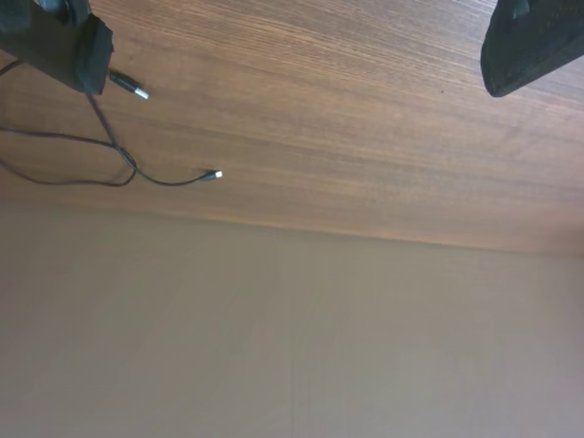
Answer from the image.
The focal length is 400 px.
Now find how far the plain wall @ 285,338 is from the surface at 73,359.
approx. 29.2 cm
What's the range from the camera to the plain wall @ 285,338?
approx. 60.7 cm
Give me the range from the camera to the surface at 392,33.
approx. 31.5 cm
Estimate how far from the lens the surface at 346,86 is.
approx. 36.8 cm
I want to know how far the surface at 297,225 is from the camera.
approx. 66.4 cm
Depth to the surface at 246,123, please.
approx. 41.3 cm
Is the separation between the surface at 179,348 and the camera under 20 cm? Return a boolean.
false
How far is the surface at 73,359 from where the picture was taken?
approx. 51.0 cm
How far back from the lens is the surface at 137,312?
approx. 55.8 cm
